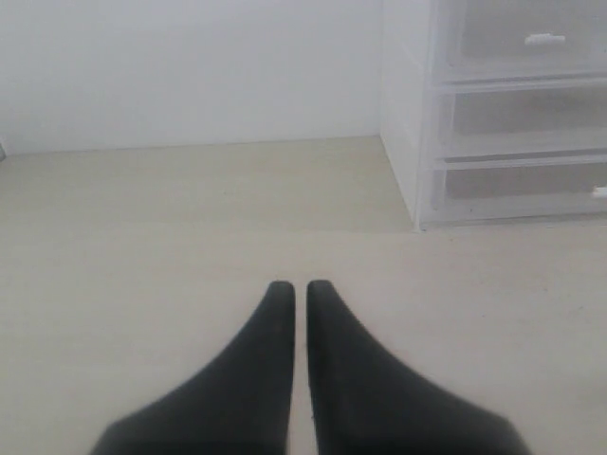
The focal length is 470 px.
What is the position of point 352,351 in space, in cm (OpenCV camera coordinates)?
(0.9, 2.5, 8.1)

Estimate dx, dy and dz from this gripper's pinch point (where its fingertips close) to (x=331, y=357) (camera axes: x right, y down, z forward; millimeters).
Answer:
(3, -6, -41)

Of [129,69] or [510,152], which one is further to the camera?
[129,69]

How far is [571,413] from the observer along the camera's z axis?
29.2cm

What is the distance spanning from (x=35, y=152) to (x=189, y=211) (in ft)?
1.040

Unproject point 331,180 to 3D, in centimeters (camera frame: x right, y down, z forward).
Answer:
(3.6, -3.2, 57.0)

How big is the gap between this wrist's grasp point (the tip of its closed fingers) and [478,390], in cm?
23.8

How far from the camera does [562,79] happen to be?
0.393 m

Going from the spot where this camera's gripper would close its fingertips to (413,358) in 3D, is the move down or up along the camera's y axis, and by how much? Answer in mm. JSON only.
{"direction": "down", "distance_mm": 77}

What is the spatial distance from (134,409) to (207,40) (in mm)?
452

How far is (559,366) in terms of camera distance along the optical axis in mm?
322

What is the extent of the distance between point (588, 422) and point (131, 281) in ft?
1.191

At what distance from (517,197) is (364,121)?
258mm

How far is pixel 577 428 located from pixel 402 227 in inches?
9.12

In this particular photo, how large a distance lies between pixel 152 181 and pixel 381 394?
22.40 inches

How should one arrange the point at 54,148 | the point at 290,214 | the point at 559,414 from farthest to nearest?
the point at 54,148 → the point at 290,214 → the point at 559,414

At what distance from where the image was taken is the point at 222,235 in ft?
1.575

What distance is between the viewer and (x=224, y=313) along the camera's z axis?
38.3cm

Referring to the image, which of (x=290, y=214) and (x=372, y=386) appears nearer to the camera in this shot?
(x=372, y=386)

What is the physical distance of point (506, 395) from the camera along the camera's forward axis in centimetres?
30.5

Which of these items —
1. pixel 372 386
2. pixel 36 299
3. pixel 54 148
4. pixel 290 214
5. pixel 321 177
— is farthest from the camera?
pixel 54 148

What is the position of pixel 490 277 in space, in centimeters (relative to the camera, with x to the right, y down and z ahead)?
(16.2, 6.1, 40.3)

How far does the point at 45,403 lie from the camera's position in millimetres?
320

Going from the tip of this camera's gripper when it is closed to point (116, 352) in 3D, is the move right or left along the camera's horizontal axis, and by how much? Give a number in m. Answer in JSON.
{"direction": "left", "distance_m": 0.142}

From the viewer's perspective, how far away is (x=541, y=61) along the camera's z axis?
0.390 meters

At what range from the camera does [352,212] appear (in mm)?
504

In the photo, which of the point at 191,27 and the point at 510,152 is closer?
the point at 510,152
